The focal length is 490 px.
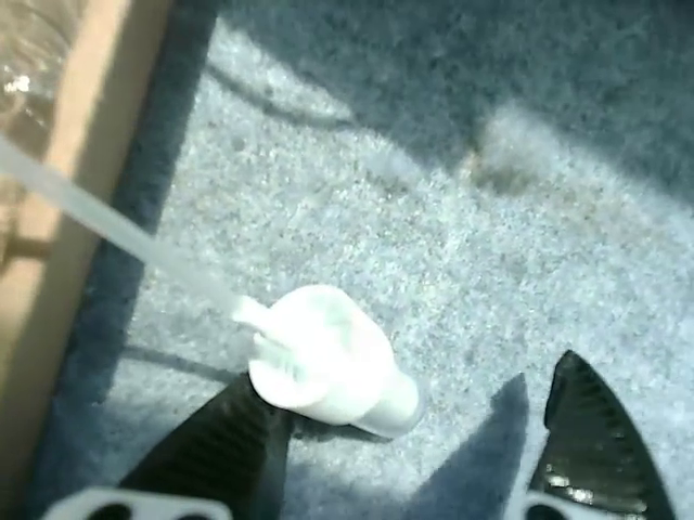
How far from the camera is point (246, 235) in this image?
4.39 inches

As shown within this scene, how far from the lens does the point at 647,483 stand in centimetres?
7.8

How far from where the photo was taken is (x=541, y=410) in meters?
0.131

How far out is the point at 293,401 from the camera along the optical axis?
8.8 centimetres

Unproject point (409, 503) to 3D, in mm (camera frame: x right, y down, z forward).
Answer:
(12, 59, 119)

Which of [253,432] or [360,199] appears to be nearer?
[253,432]

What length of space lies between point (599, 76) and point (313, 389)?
0.120 meters

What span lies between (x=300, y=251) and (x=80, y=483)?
66 millimetres

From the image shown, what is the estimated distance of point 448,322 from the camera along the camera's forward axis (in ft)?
0.408

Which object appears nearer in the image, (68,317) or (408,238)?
(68,317)

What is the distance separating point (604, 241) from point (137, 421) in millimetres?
128

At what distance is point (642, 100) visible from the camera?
145 millimetres

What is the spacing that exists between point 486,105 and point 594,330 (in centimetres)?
6.9

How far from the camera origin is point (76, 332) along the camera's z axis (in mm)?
102

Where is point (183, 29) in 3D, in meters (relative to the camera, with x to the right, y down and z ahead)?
(-0.039, -0.052, 0.110)

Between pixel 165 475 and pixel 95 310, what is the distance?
41 mm

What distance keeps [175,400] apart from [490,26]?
0.122 m

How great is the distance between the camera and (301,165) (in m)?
0.116

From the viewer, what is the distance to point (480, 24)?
0.131 metres

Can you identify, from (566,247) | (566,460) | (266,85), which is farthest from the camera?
(566,247)

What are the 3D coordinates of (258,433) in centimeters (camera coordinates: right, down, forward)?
(-1.9, 3.2, 9.1)

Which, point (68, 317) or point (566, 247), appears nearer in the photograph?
point (68, 317)

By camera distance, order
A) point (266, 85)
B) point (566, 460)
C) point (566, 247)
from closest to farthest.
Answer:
point (566, 460)
point (266, 85)
point (566, 247)
